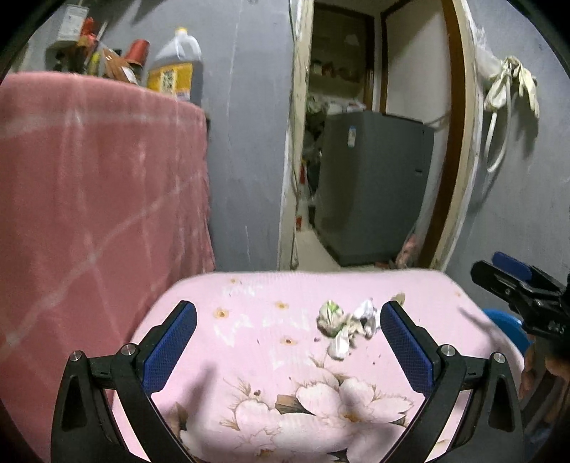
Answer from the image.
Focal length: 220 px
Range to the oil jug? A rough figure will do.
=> 0.33 meters
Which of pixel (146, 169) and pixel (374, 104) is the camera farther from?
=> Pixel (374, 104)
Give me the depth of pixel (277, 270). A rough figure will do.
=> 0.72 meters
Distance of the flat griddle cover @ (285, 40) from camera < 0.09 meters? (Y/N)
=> I can't tell, because I don't see any flat griddle cover.
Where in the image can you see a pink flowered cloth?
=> (256, 355)
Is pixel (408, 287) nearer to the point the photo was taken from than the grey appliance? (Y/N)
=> Y
